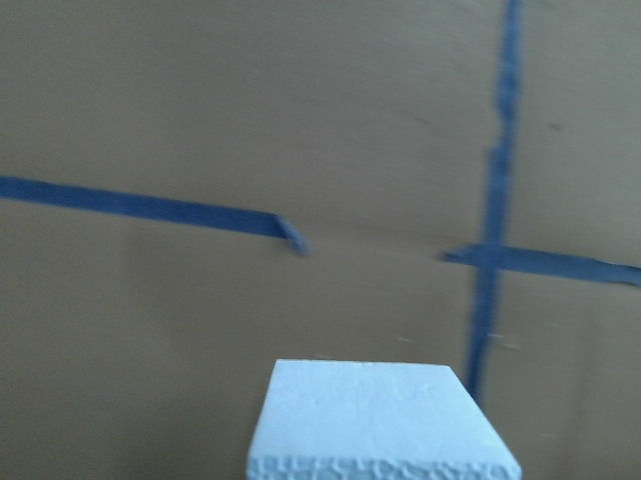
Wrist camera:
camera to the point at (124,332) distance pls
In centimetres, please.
20.2 cm
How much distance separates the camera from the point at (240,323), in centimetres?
20.1 cm
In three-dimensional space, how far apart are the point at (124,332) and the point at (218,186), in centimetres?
7.6 cm
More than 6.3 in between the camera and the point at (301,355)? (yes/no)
yes
